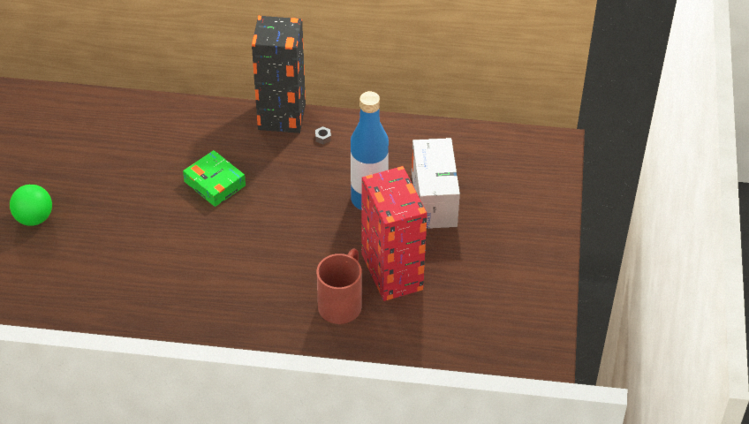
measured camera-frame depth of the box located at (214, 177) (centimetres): 246
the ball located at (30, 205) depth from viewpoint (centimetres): 238
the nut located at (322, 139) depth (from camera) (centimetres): 254
